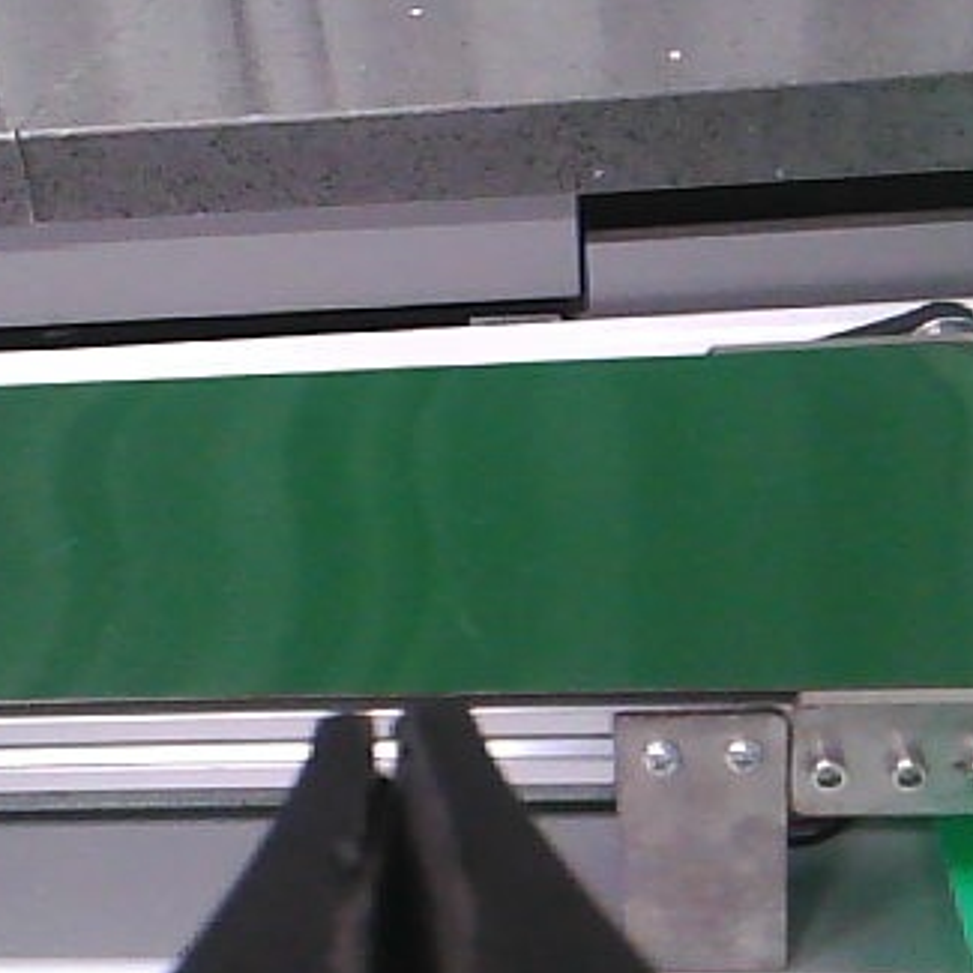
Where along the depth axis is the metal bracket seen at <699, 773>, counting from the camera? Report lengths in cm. It's about 29.3 centimeters away.
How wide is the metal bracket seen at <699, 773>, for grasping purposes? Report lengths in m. 0.032 meters or so.
